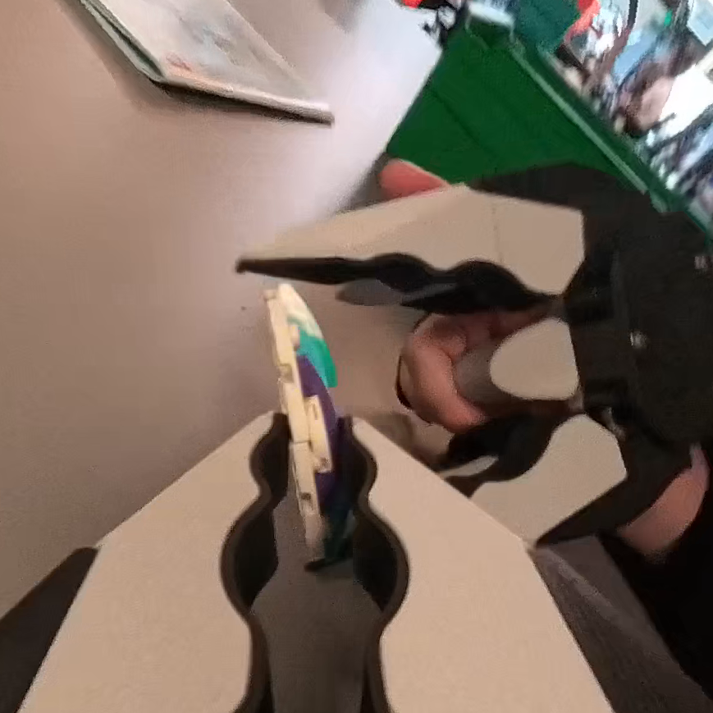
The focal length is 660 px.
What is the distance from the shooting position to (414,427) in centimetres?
29.6

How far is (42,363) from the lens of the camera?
0.188 meters

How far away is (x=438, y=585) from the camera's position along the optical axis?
0.281 ft

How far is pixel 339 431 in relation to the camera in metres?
0.134
